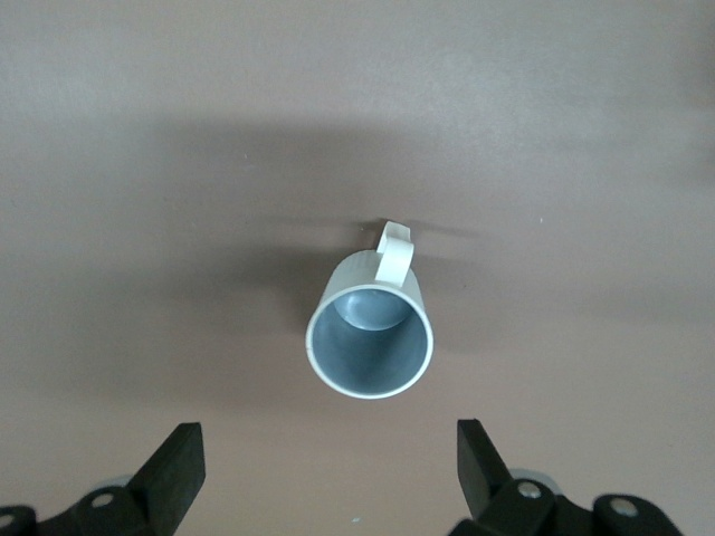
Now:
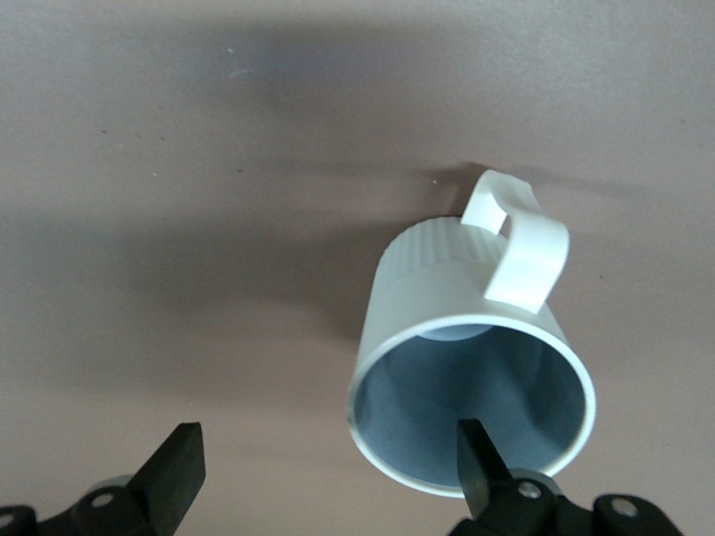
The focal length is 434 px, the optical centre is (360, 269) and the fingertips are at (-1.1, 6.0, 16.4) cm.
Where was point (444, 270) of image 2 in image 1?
[360, 271]
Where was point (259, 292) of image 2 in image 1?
[252, 301]
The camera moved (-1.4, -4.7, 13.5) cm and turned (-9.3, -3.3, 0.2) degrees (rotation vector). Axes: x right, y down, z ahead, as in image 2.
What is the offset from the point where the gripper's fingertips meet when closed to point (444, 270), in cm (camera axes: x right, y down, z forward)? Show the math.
Match in image 1: (360, 271)
Lens distortion: small
Corrected for the turn = (360, 271) rotated by (9.3, 3.3, -0.2) degrees = (385, 200)
Disparity in y = 200 - 270 = -70 px
Pixels from centre = 200 - 269 = -69 px
Depth = (focal length · move down - pixels from centre · move ahead) / disparity = (434 · (-4.7) - (-69) · 13.5) / (-70) = (-2039.8 - (-931.5)) / (-70) = -1108.3 / (-70) = 15.8 cm
Right of the camera = (x - centre x) · depth / focal length = (444 - 360) · 15.8 / 434 = 3.1 cm
Down from the camera = (y - centre y) · depth / focal length = (270 - 269) · 15.8 / 434 = 0.0 cm
From the fingertips = (right, down, depth) - fingertips = (3.1, 0.0, 15.8) - (-1.1, 6.0, 16.4) = (4.2, -6.0, -0.6) cm
Between the fingers? no
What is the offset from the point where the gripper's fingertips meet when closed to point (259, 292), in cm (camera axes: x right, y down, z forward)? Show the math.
Match in image 1: (252, 301)
Lens distortion: small
Corrected for the turn = (252, 301) rotated by (9.3, 3.3, -0.2) degrees = (278, 231)
Disparity in y = 231 - 292 = -61 px
Pixels from centre = 231 - 269 = -38 px
Depth = (focal length · move down - pixels from centre · move ahead) / disparity = (434 · (-4.7) - (-38) · 13.5) / (-61) = (-2039.8 - (-513)) / (-61) = -1526.8 / (-61) = 25.0 cm
Right of the camera = (x - centre x) · depth / focal length = (259 - 360) · 25.0 / 434 = -5.8 cm
Down from the camera = (y - centre y) · depth / focal length = (292 - 269) · 25.0 / 434 = 1.3 cm
From the fingertips = (right, down, depth) - fingertips = (-5.8, 1.3, 25.0) - (-1.1, 6.0, 16.4) = (-4.7, -4.7, 8.6) cm
Between the fingers? no
